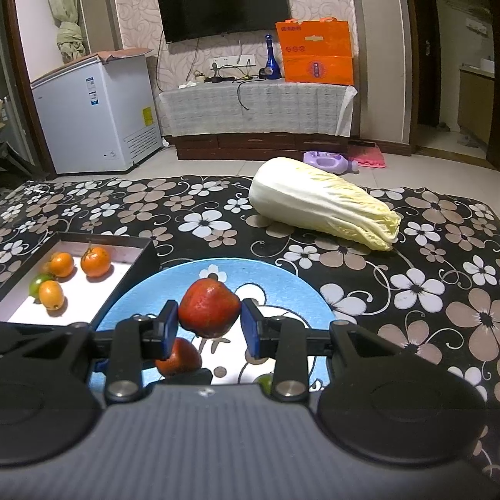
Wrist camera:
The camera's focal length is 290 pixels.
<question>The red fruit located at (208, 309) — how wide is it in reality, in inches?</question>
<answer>1.1 in or so.</answer>
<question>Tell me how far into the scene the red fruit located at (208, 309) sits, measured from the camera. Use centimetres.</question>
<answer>Approximately 13.4 cm.</answer>
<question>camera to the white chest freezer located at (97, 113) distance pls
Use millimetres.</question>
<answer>Depth: 1722 mm.</answer>
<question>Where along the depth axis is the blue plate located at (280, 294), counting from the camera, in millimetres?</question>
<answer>About 259 mm.</answer>
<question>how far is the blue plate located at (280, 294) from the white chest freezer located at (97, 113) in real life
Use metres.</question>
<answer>I'd say 1.901 m.</answer>
